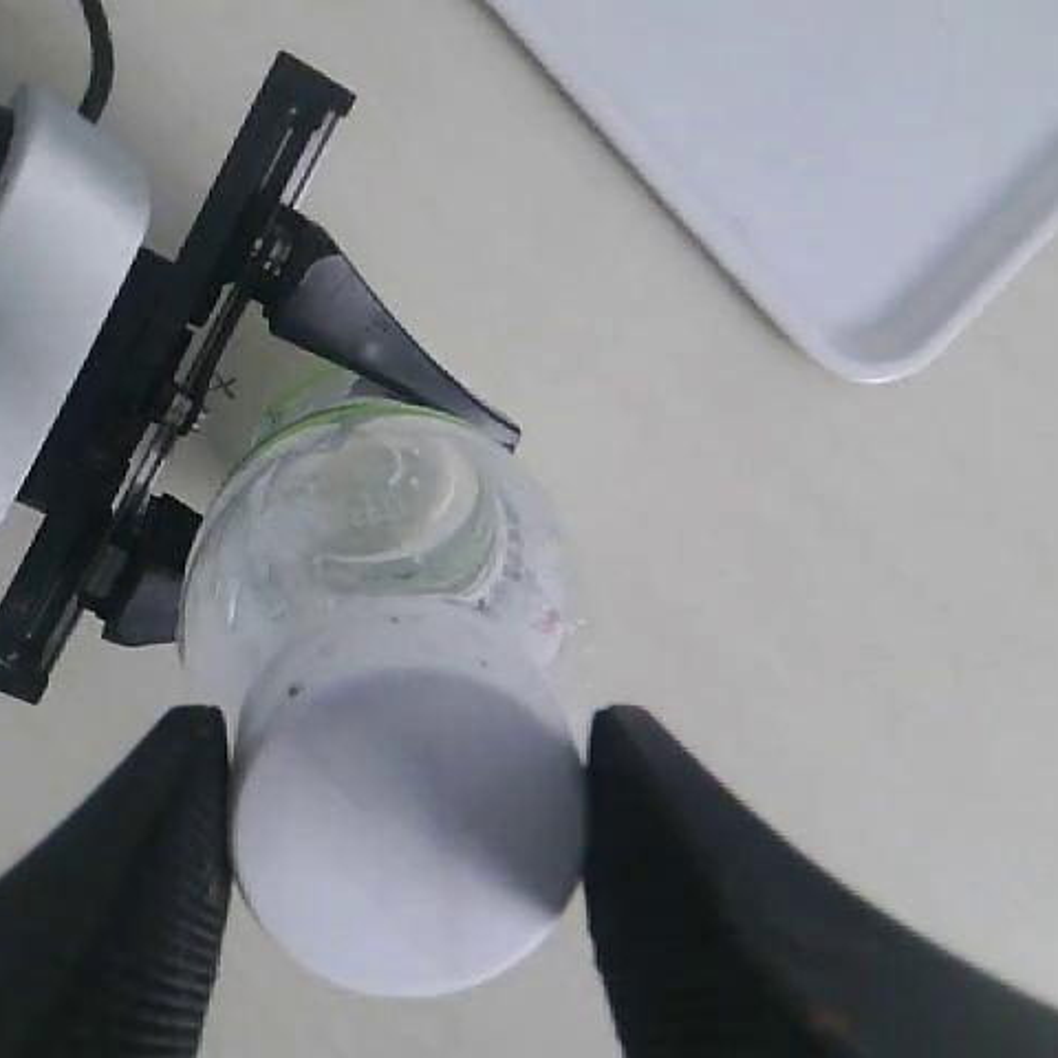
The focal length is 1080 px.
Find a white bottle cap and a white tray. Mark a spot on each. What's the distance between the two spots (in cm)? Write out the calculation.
White bottle cap: pixel (408, 765), depth ≈ 10.4 cm
White tray: pixel (873, 159), depth ≈ 36.3 cm
Gap in the image plane ≈ 20.7 cm
Depth gap = 36.3 - 10.4 = 25.9 cm
Straight-line distance = √(gap in the image plane² + depth gap²) = √(20.7² + 25.9²) = 33.2 cm
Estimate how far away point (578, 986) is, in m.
0.068
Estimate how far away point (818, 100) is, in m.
0.360
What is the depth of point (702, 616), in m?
0.361
